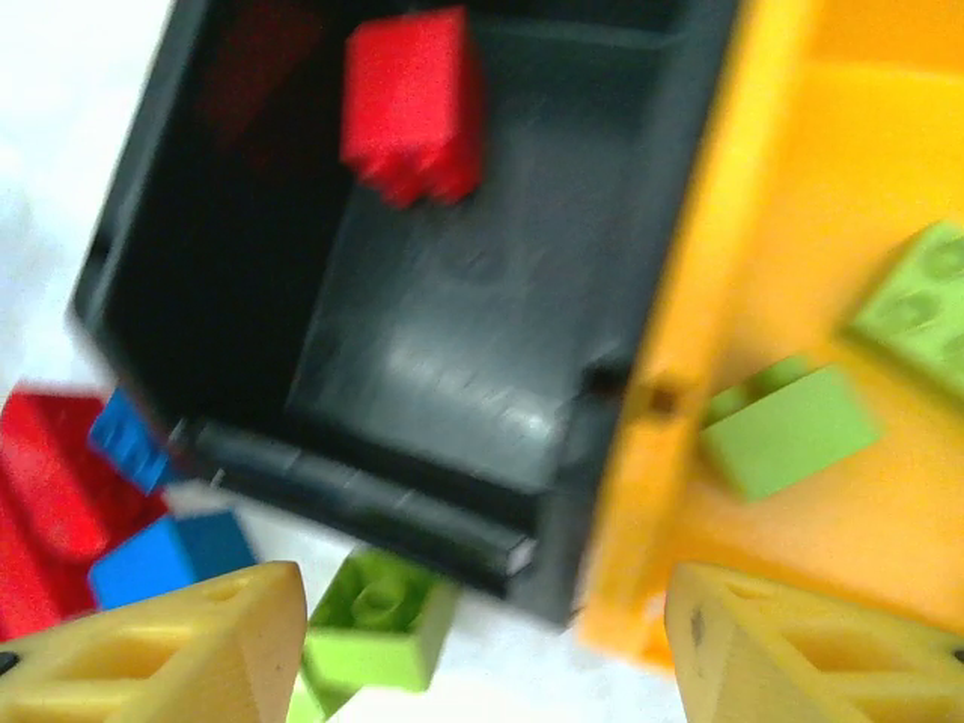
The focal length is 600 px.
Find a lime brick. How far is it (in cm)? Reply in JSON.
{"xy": [794, 430], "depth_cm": 13.0}
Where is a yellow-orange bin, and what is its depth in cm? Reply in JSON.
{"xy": [832, 157], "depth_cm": 16.4}
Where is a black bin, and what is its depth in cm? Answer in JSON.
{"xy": [402, 377], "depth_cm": 19.0}
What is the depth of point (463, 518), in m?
0.14
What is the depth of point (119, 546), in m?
0.18
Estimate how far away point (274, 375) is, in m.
0.19
